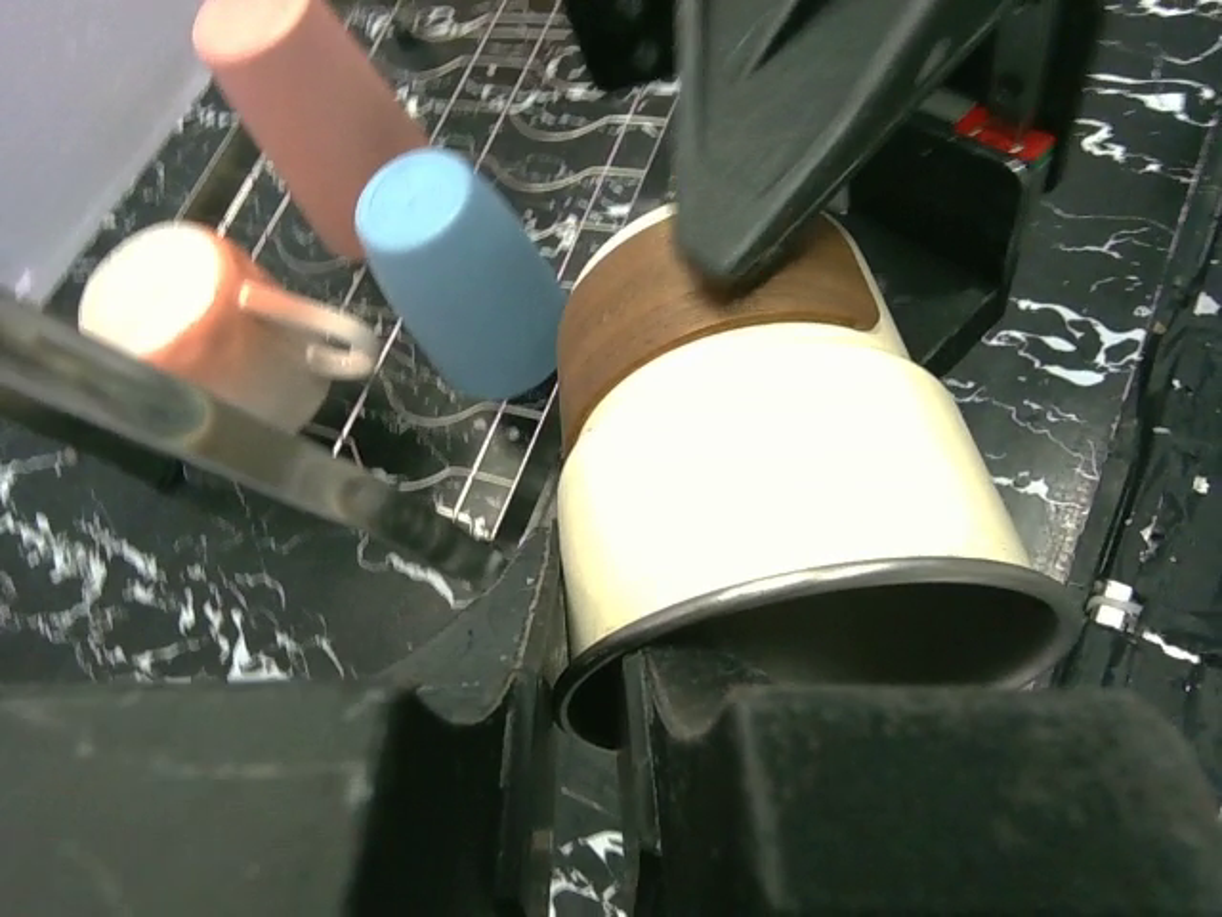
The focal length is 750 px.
If the mug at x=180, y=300 were picked up and set down at the blue tumbler, it would have traveled across the image to the right.
Sliding the mug over to the tan cup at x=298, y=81 would move it in the image in this vertical direction: up.
For horizontal centring in the image, the tan cup has to move to the right.
Vertical direction in the photo, the blue tumbler to the tan cup: up.
